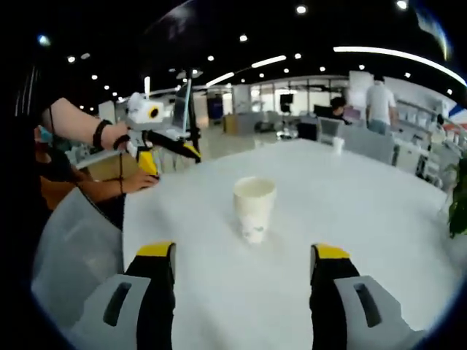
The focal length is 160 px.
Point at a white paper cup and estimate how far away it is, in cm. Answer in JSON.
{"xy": [252, 213], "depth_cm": 24.6}
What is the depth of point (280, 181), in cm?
51.7
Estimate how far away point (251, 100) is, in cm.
521.6
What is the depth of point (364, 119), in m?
2.105
